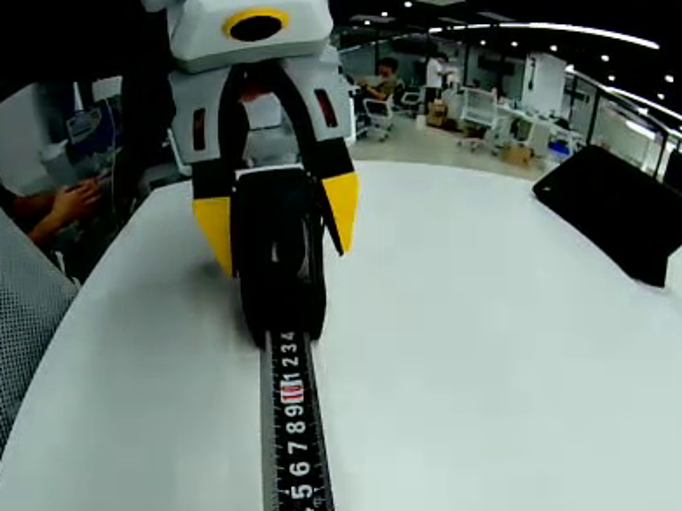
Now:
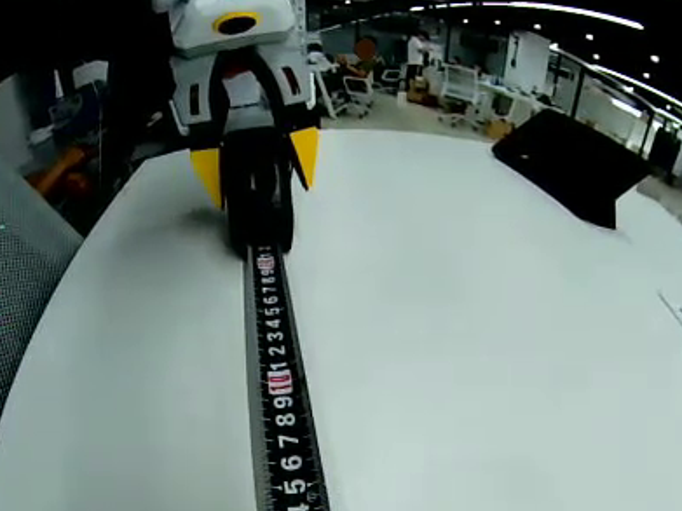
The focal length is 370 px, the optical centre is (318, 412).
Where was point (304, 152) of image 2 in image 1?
[340, 207]
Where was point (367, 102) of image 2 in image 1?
[387, 125]
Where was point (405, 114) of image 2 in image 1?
[424, 138]
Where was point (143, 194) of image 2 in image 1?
[149, 233]
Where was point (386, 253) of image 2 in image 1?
[433, 339]
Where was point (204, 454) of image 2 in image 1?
out of view
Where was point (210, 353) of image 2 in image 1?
[218, 483]
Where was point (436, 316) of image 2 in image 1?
[495, 436]
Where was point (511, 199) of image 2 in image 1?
[562, 256]
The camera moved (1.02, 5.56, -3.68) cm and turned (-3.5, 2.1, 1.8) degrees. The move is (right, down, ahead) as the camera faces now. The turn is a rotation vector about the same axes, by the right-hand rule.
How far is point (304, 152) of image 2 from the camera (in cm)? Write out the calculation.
Same point in image 1: (340, 207)
Lens distortion: too large to triangulate
Depth ≈ 21.3 cm
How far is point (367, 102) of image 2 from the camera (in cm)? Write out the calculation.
Same point in image 1: (387, 125)
Lens distortion: too large to triangulate
Depth ≈ 323.9 cm
